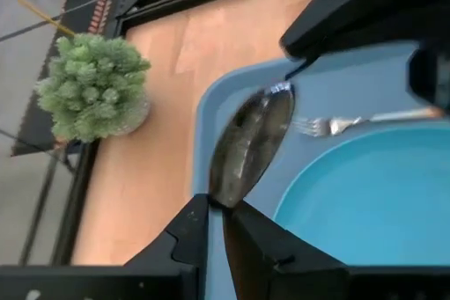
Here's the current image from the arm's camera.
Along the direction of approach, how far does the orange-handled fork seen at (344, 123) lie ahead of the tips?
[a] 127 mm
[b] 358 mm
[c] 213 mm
c
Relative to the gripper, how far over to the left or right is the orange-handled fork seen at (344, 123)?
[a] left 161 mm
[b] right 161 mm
b
